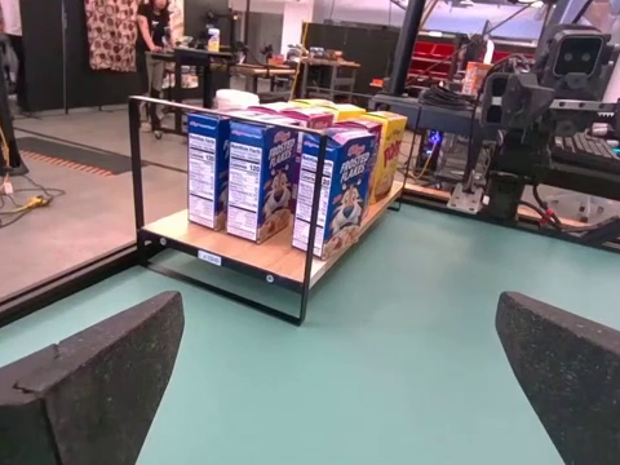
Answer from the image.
point (368,233) depth from viewpoint - 604 mm
point (233,260) depth from viewpoint - 392 mm
point (266,266) depth from viewpoint - 383 mm
point (584,97) depth from viewpoint - 464 mm
point (220,23) depth from viewpoint - 3821 mm
